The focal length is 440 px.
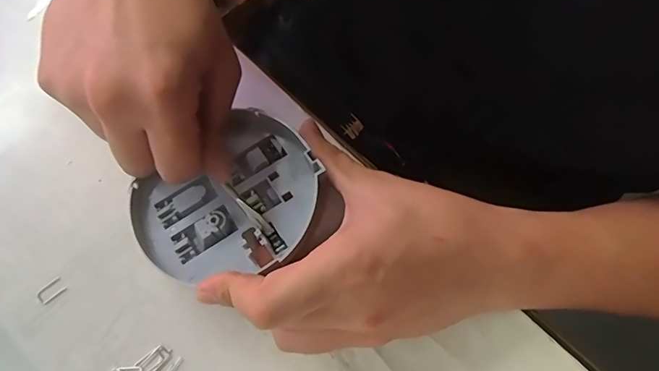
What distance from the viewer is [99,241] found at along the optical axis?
26.1cm

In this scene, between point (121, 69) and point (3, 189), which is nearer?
point (121, 69)

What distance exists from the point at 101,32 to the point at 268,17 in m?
0.366

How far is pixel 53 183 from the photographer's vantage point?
0.883 ft

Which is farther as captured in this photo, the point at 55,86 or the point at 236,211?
the point at 236,211

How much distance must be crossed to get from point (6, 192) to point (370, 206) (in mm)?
226

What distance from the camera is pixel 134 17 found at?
0.614ft

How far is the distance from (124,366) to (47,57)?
17.0cm

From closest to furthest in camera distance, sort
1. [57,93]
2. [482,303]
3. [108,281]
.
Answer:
1. [57,93]
2. [482,303]
3. [108,281]

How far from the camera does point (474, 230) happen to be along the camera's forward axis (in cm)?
21.7

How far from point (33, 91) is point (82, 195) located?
0.081 meters

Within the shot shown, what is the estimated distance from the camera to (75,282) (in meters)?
0.256

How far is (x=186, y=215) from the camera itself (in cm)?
24.7

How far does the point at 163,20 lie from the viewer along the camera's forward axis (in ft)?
0.624

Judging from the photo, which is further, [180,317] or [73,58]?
[180,317]

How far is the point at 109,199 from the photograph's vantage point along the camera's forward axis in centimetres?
26.7

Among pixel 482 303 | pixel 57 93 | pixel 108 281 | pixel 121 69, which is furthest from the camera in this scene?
pixel 108 281

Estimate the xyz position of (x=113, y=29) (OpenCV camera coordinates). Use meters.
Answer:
(-0.094, -0.068, 0.186)

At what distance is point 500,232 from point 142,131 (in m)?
0.179

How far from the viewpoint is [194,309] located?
10.01 inches

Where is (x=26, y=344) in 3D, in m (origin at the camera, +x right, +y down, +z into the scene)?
(-0.173, 0.091, 0.246)

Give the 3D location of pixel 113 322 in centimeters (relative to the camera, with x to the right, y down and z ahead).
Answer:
(-12.5, 7.9, 25.2)
